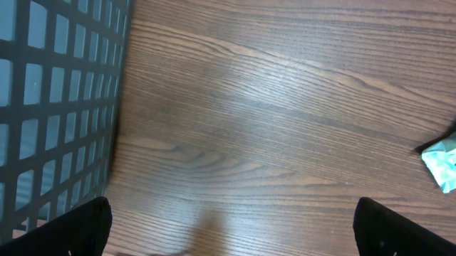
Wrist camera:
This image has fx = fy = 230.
what sideways move puts the gripper in line with the pale green packet? Reply in plain English.
The arm's lateral step to align the jaws with the pale green packet is 31.3 cm right.
How far does the TCP still need to travel forward to reach the level of the pale green packet? Reply in plain English.
Measured along the approach axis, the fingertips are short of the pale green packet by 21.9 cm.
